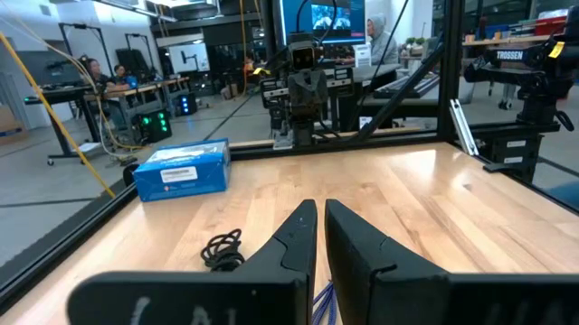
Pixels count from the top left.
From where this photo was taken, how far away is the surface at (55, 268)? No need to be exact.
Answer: Looking through the camera, the surface at (55, 268) is about 0.41m away.
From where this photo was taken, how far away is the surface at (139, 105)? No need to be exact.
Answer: Looking through the camera, the surface at (139, 105) is about 4.81m away.
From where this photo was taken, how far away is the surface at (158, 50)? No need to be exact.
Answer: Looking through the camera, the surface at (158, 50) is about 5.58m away.
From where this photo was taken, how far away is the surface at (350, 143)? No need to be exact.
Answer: Looking through the camera, the surface at (350, 143) is about 0.77m away.
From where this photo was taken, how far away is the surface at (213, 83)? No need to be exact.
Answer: Looking through the camera, the surface at (213, 83) is about 5.91m away.
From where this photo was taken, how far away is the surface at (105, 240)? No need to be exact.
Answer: Looking through the camera, the surface at (105, 240) is about 0.46m away.
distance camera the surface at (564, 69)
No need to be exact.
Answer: The depth at the surface at (564, 69) is 0.69m.
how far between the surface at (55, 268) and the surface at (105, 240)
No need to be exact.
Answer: The 3D distance between the surface at (55, 268) and the surface at (105, 240) comes to 0.07m.
